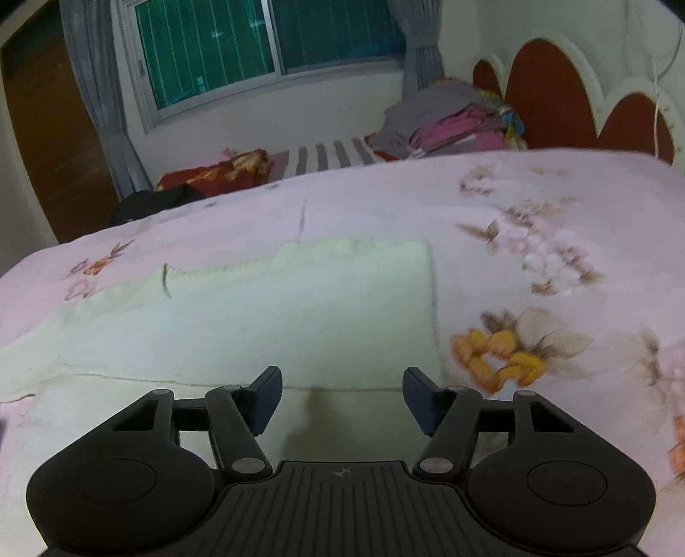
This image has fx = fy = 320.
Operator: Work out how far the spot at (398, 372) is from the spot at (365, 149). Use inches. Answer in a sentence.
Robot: The Euclidean distance from the spot at (398, 372) to the spot at (365, 149) measures 57.6in.
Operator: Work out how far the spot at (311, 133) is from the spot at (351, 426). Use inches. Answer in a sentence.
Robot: The Euclidean distance from the spot at (311, 133) to the spot at (351, 426) measures 70.2in.
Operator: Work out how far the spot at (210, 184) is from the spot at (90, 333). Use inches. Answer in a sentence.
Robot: The Euclidean distance from the spot at (210, 184) to the spot at (90, 333) measures 40.6in.
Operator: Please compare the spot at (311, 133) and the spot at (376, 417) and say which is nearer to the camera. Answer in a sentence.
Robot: Checking the spot at (311, 133) against the spot at (376, 417), the one with less depth is the spot at (376, 417).
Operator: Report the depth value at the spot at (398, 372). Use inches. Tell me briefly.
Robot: The depth at the spot at (398, 372) is 7.5in.
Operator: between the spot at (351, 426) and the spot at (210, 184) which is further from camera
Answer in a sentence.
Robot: Out of the spot at (351, 426) and the spot at (210, 184), the one further from the camera is the spot at (210, 184).
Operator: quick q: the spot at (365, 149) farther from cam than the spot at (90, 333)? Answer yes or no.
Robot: yes
